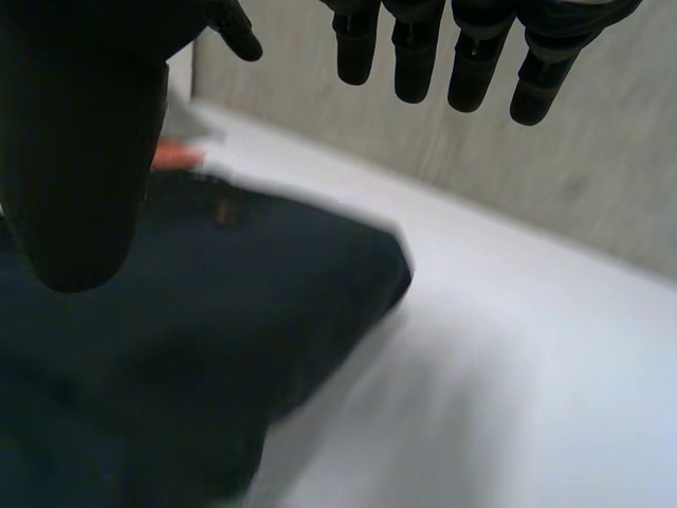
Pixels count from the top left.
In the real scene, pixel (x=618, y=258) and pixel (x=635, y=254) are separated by 0.019 m, point to point.
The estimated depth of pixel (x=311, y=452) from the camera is 0.197 m.
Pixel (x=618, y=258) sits 0.526 m from the camera.
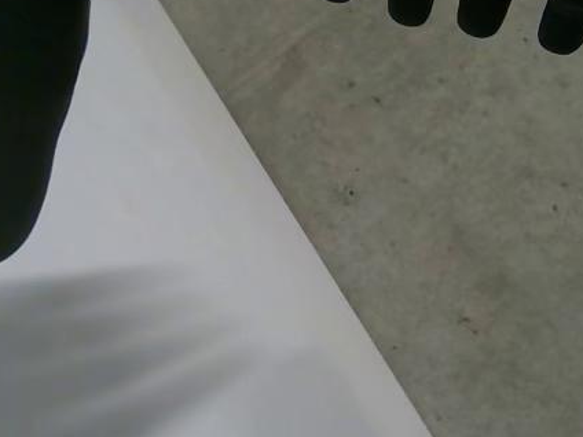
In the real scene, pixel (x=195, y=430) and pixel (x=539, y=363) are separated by 0.461 m, point to point.
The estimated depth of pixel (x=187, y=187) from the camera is 0.454 m.
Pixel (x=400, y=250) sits 0.652 m from the camera.
